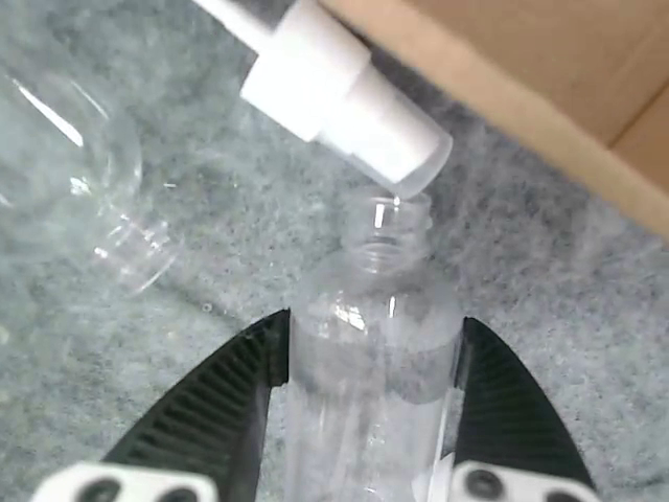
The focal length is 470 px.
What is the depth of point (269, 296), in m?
0.13
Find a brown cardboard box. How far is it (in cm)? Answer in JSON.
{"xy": [568, 75], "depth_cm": 10.3}
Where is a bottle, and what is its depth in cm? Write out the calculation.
Position in the image: (377, 321)
Endpoints: (291, 343), (456, 349)
Span in the image = √((456 - 291)² + (349 - 343)²) = 165 px
Actual span ≈ 4.2 cm
Distance from the camera = focal length × actual span / span in the image = 470 × 4.2 / 165 = 12.0 cm
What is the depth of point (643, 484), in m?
0.16
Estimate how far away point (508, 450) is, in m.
0.08
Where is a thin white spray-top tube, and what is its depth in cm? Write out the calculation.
Position in the image: (315, 78)
Endpoints: (282, 125), (358, 38)
Span in the image = √((358 - 282)² + (125 - 38)²) = 116 px
Actual span ≈ 2.3 cm
Distance from the camera = focal length × actual span / span in the image = 470 × 2.3 / 116 = 9.3 cm
